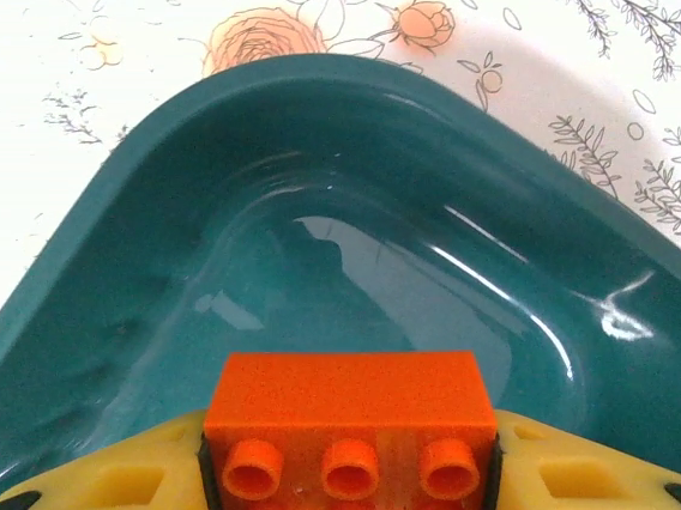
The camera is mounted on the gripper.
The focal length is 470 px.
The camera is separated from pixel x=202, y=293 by 14.4 cm.
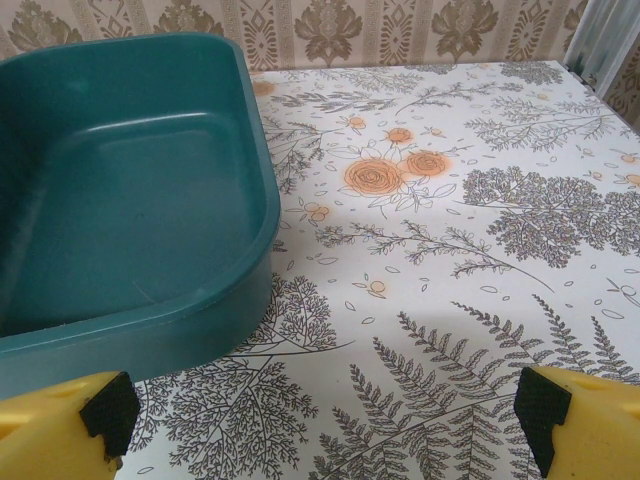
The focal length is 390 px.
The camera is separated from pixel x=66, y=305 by 19.8 cm.
